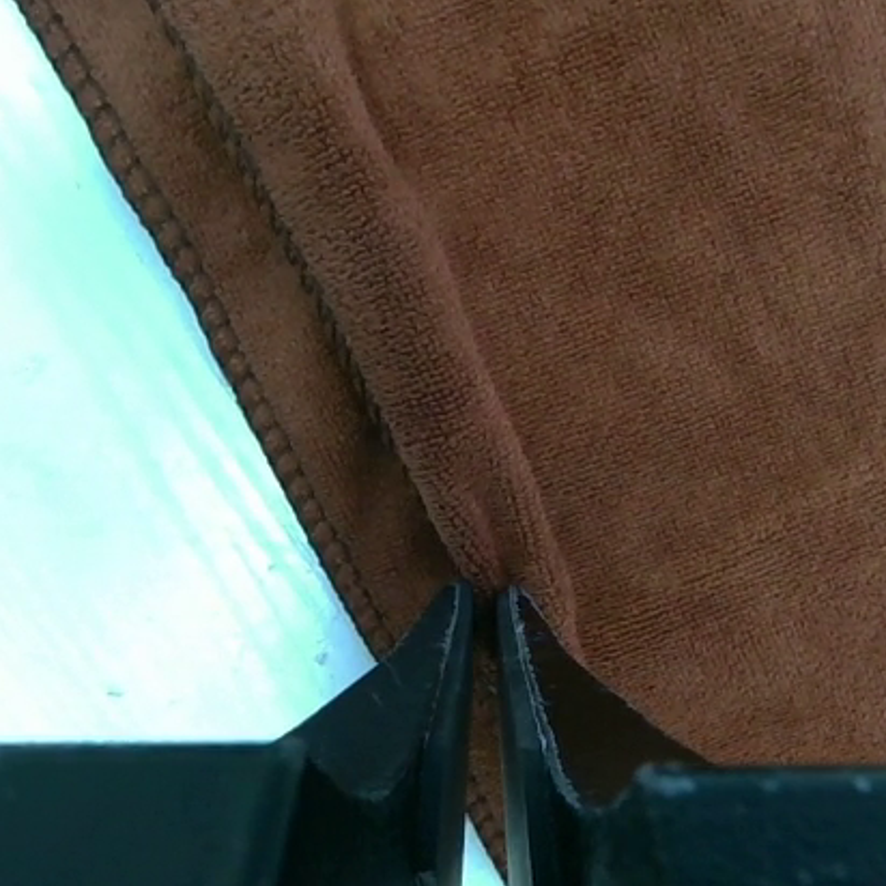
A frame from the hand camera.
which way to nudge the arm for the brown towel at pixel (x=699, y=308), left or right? That's right.
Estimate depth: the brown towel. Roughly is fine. It's 14 cm away.
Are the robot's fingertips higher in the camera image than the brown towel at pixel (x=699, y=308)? No.
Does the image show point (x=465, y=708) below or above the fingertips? In the image, point (x=465, y=708) is below the fingertips.
